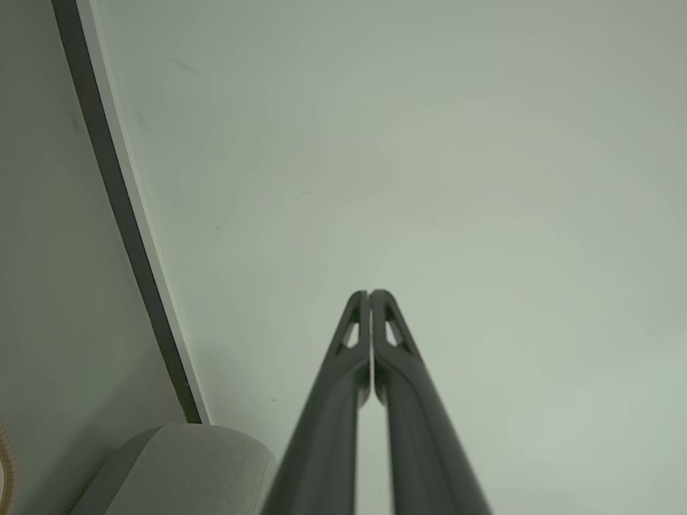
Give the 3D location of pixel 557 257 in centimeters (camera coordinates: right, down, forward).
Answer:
(41.7, 0.0, 65.4)

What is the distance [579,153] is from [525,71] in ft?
0.550

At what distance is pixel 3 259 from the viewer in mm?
484

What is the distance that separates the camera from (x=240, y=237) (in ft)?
2.281

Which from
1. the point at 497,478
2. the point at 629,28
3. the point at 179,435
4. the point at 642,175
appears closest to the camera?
the point at 629,28

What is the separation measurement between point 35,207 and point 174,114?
0.831 feet

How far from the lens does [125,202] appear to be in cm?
67.3

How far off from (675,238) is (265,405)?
0.979m

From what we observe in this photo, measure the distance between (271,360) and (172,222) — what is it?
1.236ft

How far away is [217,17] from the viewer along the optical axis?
1.758 feet

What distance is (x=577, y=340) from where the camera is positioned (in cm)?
72.8

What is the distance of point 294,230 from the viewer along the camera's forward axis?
26.72 inches

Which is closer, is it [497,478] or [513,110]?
[513,110]

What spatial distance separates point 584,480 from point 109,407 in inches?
49.79

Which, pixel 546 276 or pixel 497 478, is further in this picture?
pixel 497 478

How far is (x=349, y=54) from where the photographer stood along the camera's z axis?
1.781ft

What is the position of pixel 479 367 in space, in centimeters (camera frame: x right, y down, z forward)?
(32.0, 25.8, 78.8)

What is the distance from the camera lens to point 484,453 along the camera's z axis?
918mm

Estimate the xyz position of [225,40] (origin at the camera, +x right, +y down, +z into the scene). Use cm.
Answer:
(-17.9, -33.2, 54.8)

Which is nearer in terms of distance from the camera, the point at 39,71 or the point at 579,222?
the point at 39,71

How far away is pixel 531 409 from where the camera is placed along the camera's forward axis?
83.1cm

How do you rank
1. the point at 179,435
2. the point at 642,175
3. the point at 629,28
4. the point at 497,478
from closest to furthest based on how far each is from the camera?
the point at 629,28, the point at 642,175, the point at 179,435, the point at 497,478

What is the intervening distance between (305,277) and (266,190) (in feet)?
0.625
